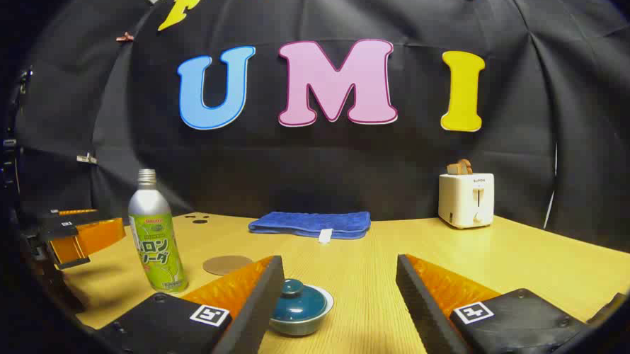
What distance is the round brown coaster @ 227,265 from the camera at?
Maybe 40.9 centimeters.
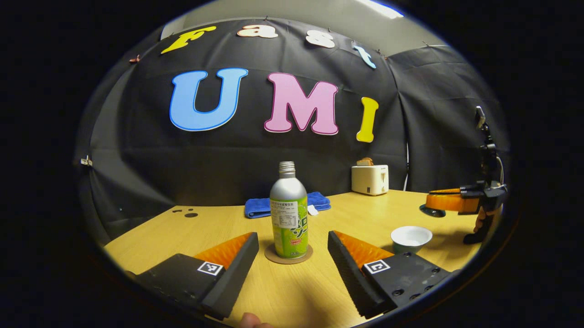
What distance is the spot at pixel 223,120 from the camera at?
Maybe 50.8 centimeters.
